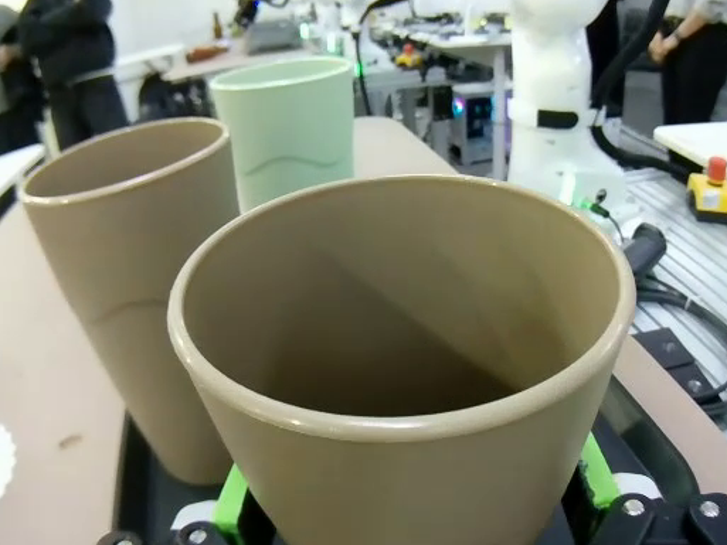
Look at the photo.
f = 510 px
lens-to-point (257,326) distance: 11.3 cm.
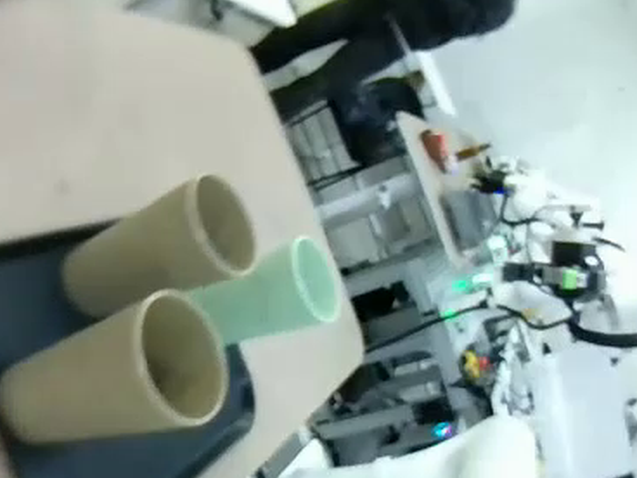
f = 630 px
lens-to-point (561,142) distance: 487.4 cm.
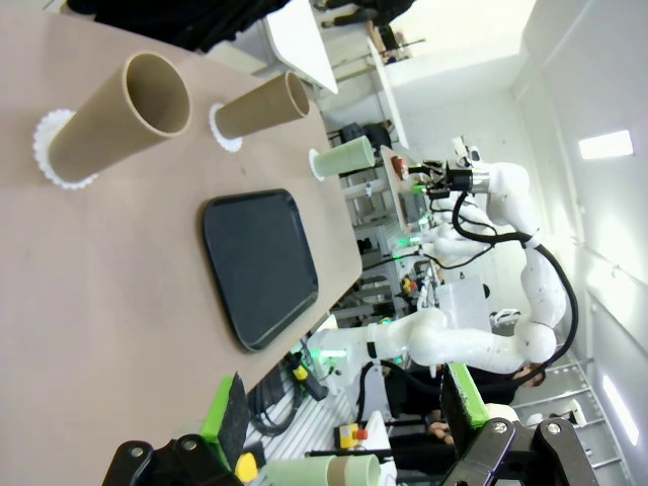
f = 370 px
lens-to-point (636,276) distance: 228.2 cm.
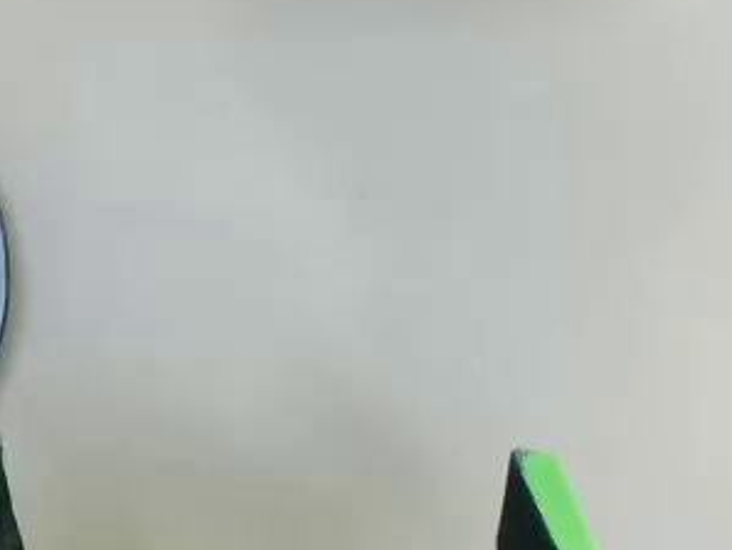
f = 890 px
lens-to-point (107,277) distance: 24.2 cm.
